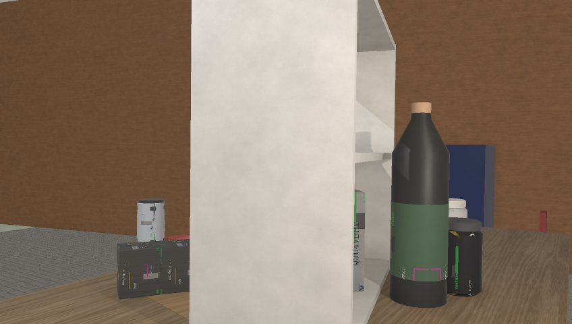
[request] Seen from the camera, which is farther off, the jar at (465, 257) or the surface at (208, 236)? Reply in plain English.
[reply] Comparing the surface at (208, 236) and the jar at (465, 257), the more distant object is the jar at (465, 257).
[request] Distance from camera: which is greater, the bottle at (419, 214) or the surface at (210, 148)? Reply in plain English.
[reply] Between the bottle at (419, 214) and the surface at (210, 148), the greater distance from the camera belongs to the bottle at (419, 214).
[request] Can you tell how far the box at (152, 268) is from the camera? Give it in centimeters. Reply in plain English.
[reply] The camera's distance to the box at (152, 268) comes out to 72 cm.
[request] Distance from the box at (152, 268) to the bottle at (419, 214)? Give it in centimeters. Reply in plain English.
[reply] The direct distance between the bottle at (419, 214) and the box at (152, 268) works out to 42 cm.
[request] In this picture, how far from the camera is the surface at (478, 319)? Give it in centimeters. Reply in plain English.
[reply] Along the camera's viewing axis, the surface at (478, 319) is 63 cm out.
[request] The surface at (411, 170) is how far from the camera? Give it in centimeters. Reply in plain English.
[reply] The camera's distance to the surface at (411, 170) comes out to 68 cm.
